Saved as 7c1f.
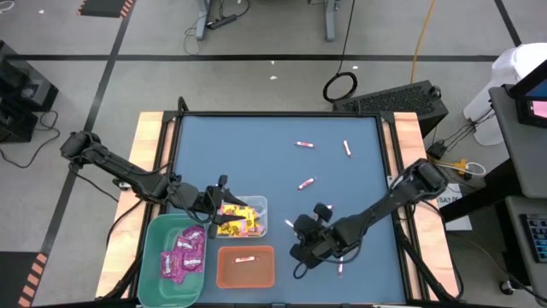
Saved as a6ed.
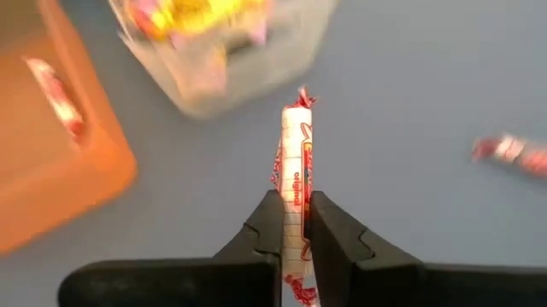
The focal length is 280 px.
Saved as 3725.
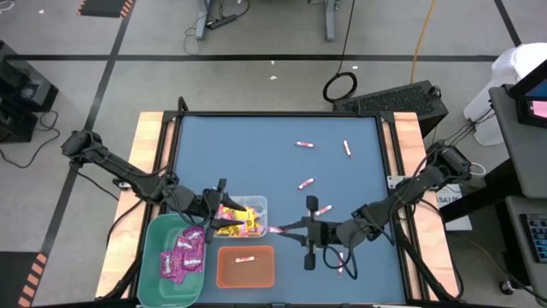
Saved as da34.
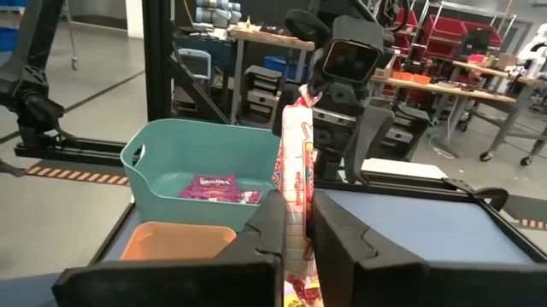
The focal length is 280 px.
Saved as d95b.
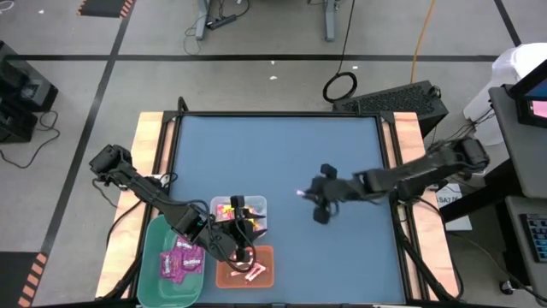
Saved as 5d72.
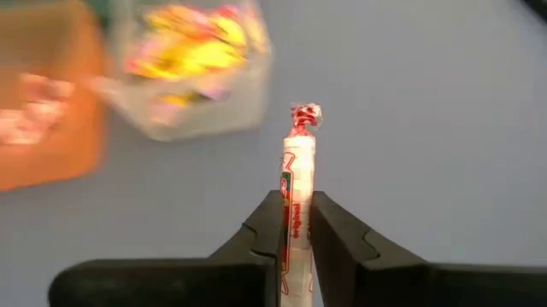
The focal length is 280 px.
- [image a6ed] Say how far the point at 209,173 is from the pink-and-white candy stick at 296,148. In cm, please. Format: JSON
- {"answer_cm": 10.5}
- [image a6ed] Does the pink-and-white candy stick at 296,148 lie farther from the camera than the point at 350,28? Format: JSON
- {"answer": false}
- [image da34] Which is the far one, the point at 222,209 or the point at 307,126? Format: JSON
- {"answer": "point at 222,209"}
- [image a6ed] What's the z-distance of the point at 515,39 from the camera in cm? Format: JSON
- {"answer_cm": 24.3}
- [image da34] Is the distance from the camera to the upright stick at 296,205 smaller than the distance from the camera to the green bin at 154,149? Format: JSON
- {"answer": true}
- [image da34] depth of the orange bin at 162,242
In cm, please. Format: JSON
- {"answer_cm": 36.1}
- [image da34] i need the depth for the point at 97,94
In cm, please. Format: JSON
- {"answer_cm": 305.5}
